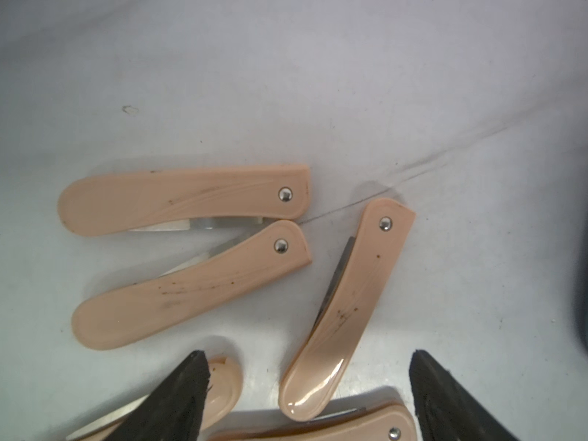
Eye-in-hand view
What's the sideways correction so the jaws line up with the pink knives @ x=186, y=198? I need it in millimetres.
Left by 46 millimetres.
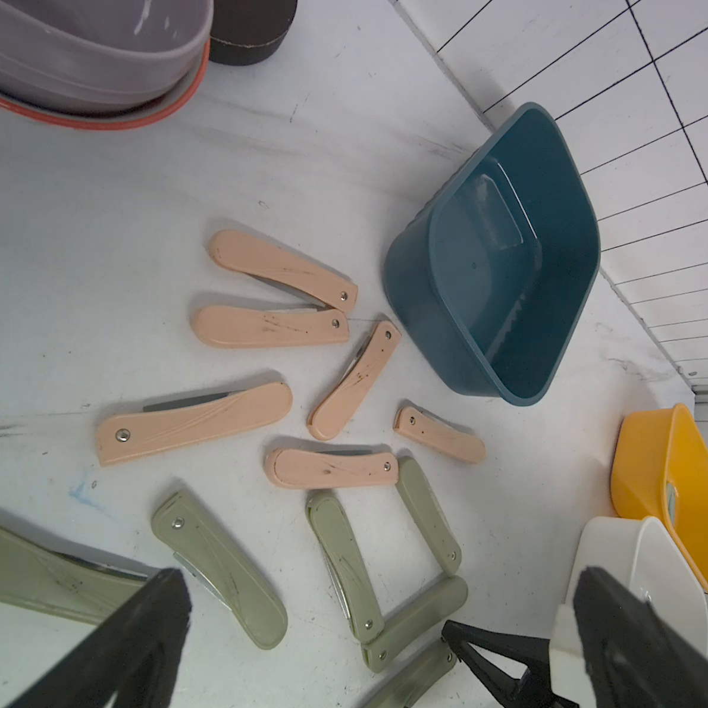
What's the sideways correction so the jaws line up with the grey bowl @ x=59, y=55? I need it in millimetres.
Left by 100 millimetres.
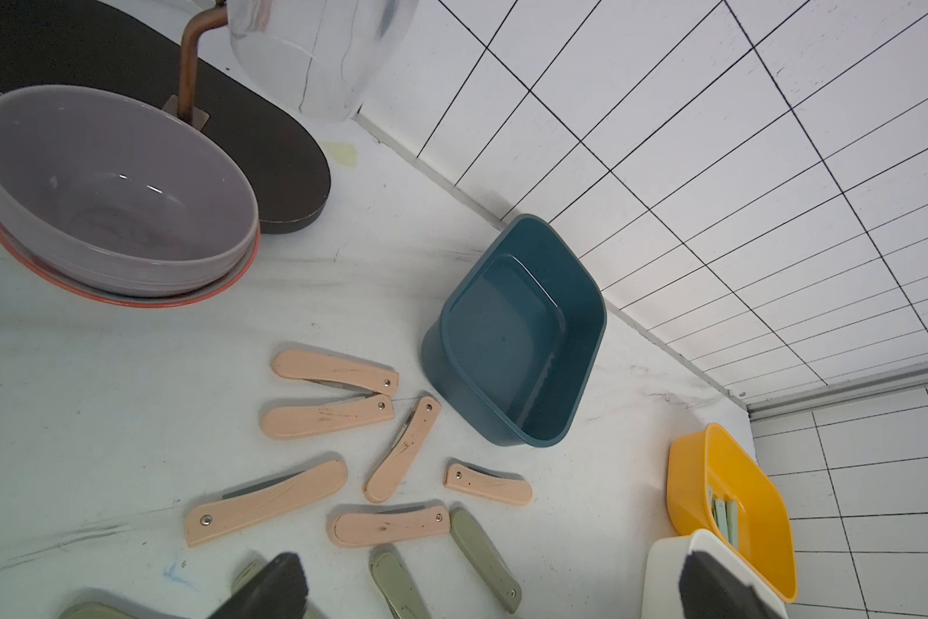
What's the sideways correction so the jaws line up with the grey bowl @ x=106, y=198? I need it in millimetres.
Left by 228 millimetres.
